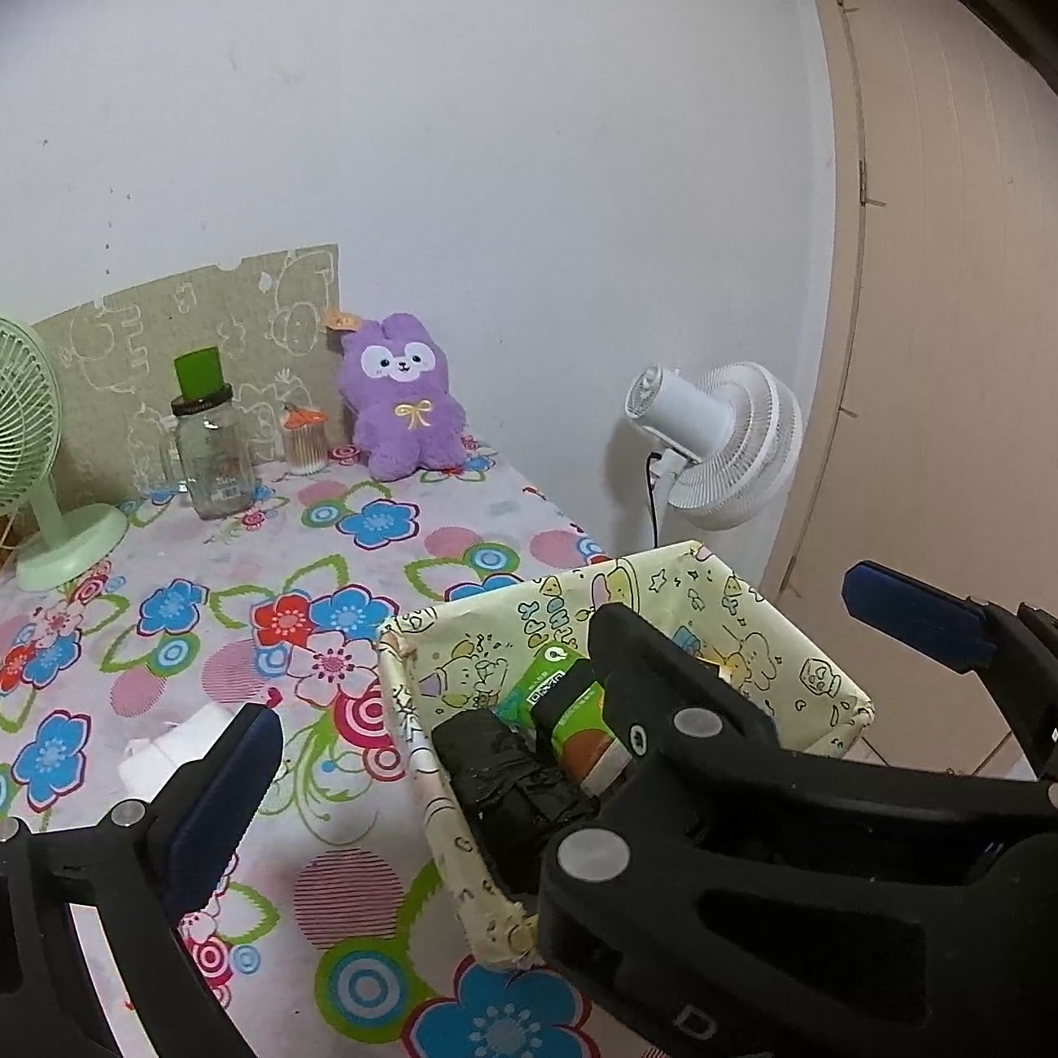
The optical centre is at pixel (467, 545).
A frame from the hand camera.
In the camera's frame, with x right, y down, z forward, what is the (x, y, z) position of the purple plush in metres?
(-0.099, -0.228, 0.547)

